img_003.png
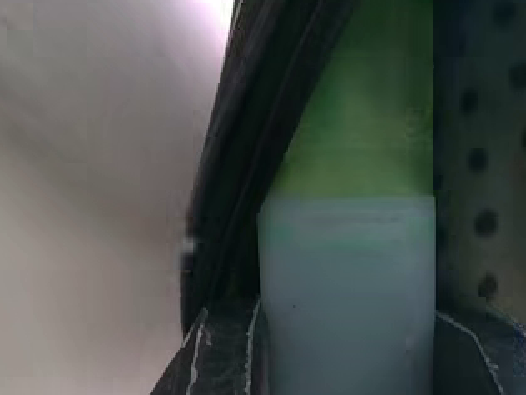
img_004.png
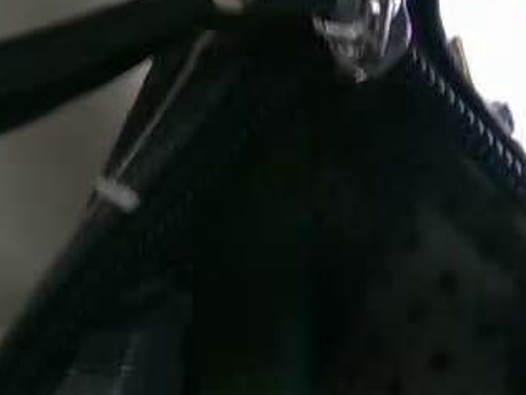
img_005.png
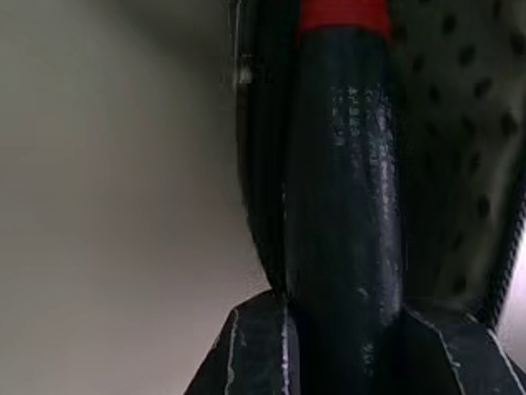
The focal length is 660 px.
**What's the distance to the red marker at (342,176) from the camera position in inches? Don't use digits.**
Four inches

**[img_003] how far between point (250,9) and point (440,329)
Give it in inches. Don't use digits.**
Two inches

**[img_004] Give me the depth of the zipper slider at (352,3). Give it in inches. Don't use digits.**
Three inches

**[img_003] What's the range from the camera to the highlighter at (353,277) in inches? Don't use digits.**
Three inches

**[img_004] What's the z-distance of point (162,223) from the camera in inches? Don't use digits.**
Three inches

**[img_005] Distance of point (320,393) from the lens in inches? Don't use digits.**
Three inches

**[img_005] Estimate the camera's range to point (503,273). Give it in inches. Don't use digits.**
Five inches

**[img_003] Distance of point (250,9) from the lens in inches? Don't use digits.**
Three inches

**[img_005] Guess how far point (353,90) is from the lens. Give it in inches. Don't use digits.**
Four inches

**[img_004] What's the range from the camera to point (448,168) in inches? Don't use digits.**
Three inches

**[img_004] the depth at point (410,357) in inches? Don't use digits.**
Three inches

